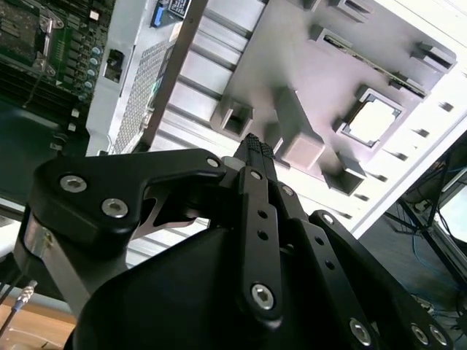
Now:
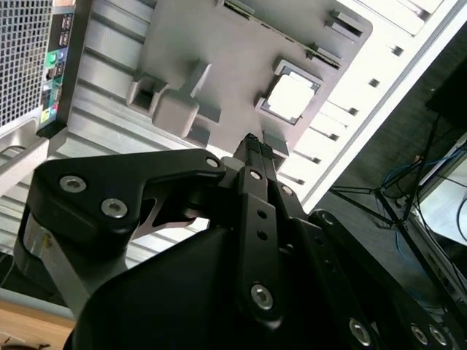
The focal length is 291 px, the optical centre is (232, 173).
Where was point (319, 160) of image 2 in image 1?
[385, 179]
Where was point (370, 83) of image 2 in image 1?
[443, 107]
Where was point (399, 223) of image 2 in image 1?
[423, 229]
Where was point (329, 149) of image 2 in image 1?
[397, 170]
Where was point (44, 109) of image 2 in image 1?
[138, 133]
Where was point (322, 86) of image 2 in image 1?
[402, 112]
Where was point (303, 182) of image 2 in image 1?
[367, 199]
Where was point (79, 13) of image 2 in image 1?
[179, 44]
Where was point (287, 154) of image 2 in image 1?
[364, 175]
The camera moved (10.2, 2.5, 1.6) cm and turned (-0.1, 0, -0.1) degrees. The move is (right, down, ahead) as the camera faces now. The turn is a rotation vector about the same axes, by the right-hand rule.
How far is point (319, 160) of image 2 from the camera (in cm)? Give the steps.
Match in image 1: (385, 179)
Lens distortion: small
Without the rotation = (385, 179) rotated by (0.1, 0, 0.1) degrees = (385, 179)
Shift in x = 385 - 319 = 66 px
Pixels from centre = 385 - 232 = 153 px
Depth = (focal length * move right - pixels from centre * move ahead) / shift = (291 * 10.2 - 153 * 1.6) / 66 = (2968.2 - 244.8) / 66 = 2723.4 / 66 = 41.3 cm
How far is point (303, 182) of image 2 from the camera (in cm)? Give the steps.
Match in image 1: (367, 199)
Lens distortion: small
Without the rotation = (367, 199) rotated by (0.1, 0, 0.1) degrees = (367, 199)
Shift in x = 367 - 303 = 64 px
Pixels from centre = 367 - 232 = 135 px
Depth = (focal length * move right - pixels from centre * move ahead) / shift = (291 * 10.2 - 135 * 1.6) / 64 = (2968.2 - 216) / 64 = 2752.2 / 64 = 43.0 cm
